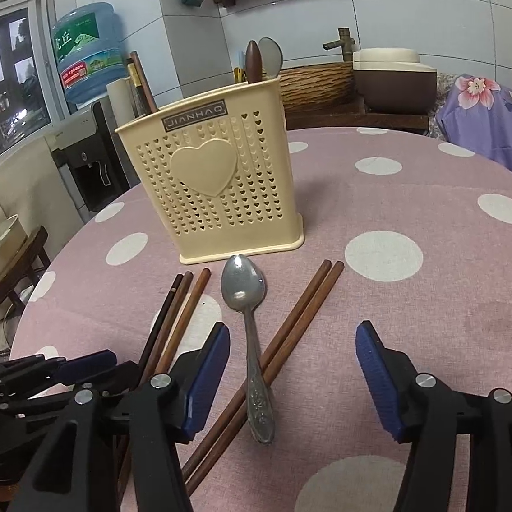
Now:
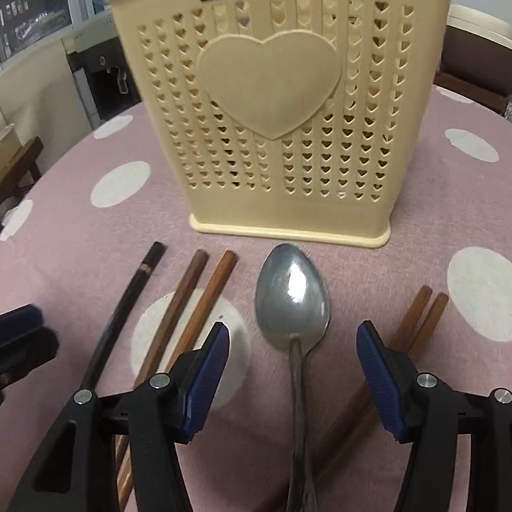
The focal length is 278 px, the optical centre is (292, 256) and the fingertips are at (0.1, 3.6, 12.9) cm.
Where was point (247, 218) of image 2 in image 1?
[213, 248]
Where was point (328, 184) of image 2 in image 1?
[251, 215]
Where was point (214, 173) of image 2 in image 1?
[189, 223]
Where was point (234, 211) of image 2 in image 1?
[205, 246]
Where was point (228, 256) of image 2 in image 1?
[205, 271]
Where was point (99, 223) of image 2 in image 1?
[116, 274]
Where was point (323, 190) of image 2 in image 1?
[249, 219]
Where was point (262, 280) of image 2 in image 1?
[223, 277]
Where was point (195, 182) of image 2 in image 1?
[179, 231]
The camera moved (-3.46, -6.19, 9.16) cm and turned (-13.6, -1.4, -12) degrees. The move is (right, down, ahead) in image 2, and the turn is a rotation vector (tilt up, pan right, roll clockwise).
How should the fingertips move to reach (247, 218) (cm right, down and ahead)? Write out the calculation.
In image 1: (213, 248)
Lens distortion: small
Without the rotation = (213, 248) rotated by (13.6, 1.4, 12) degrees = (228, 165)
Parallax in y = 165 - 218 = -53 px
Pixels from centre = 165 - 256 = -91 px
Depth = (focal length * move down - pixels from centre * move ahead) / parallax = (278 * (-6.19) - (-91) * 9.16) / (-53) = (-1720.82 - (-833.56)) / (-53) = -887.26 / (-53) = 16.7 cm
Right of the camera = (x - centre x) * depth / focal length = (247 - 292) * 16.7 / 278 = -2.7 cm
Down from the camera = (y - centre y) * depth / focal length = (218 - 256) * 16.7 / 278 = -2.3 cm
From the fingertips = (right, down, depth) - fingertips = (-2.7, -2.3, 16.7) - (0.1, 3.6, 12.9) = (-2.8, -5.9, 3.8) cm
Is that point where the fingertips would close? no
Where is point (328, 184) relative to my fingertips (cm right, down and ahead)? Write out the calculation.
In image 1: (251, 215)
Lens distortion: small
Without the rotation = (251, 215) rotated by (13.6, 1.4, 12) degrees = (273, 137)
Parallax in x = 273 - 328 = -55 px
Pixels from centre = 273 - 292 = -19 px
Depth = (focal length * move right - pixels from centre * move ahead) / parallax = (278 * (-3.46) - (-19) * 9.16) / (-55) = (-961.88 - (-174.04)) / (-55) = -787.84 / (-55) = 14.3 cm
Right of the camera = (x - centre x) * depth / focal length = (328 - 292) * 14.3 / 278 = 1.9 cm
Down from the camera = (y - centre y) * depth / focal length = (184 - 256) * 14.3 / 278 = -3.7 cm
From the fingertips = (right, down, depth) - fingertips = (1.9, -3.7, 14.3) - (0.1, 3.6, 12.9) = (1.8, -7.3, 1.4) cm
Is that point where the fingertips would close? no
